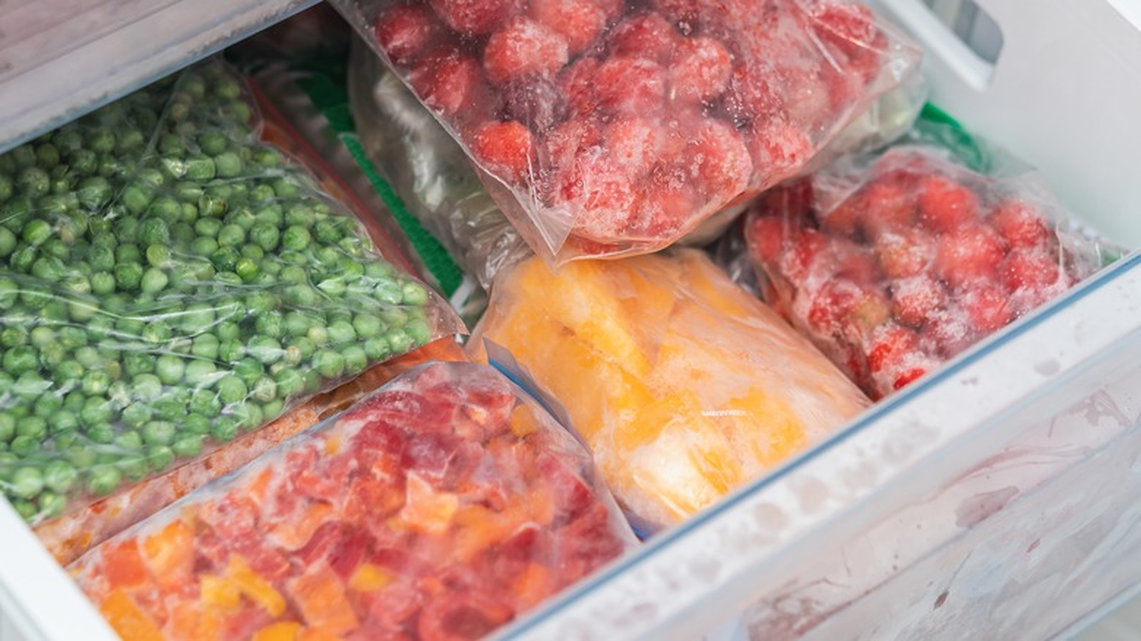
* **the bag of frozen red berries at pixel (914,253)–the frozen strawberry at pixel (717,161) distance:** 3.2 inches.
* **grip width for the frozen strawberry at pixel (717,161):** 1.1 inches.
